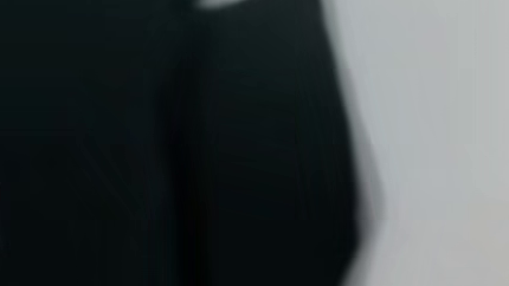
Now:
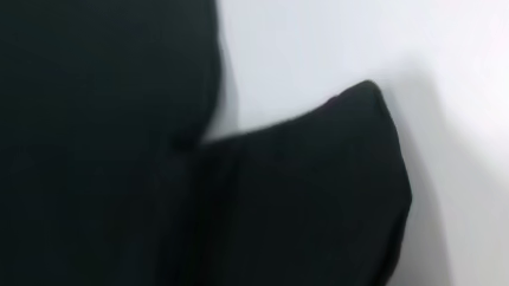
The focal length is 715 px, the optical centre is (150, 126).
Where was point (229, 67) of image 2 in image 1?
out of view
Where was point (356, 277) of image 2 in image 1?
[306, 73]
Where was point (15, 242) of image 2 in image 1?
[60, 120]
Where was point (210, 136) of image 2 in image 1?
[200, 0]
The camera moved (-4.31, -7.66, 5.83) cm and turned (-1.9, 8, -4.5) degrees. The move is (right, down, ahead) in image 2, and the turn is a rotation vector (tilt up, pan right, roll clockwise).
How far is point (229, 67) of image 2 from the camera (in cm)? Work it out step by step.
Match in image 1: out of view, so can't triangulate
Depth ≈ 29.0 cm
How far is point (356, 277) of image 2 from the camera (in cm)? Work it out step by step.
Match in image 1: (306, 73)
Lens distortion: small
Without the rotation = (306, 73) rotated by (1.9, -8, 4.5) degrees = (209, 59)
Parallax in y = 59 - 277 = -218 px
Pixels from centre = 59 - 126 = -67 px
Depth = (focal length * move down - pixels from centre * move ahead) / parallax = (715 * (-7.66) - (-67) * 5.83) / (-218) = (-5476.9 - (-390.61)) / (-218) = -5086.29 / (-218) = 23.3 cm
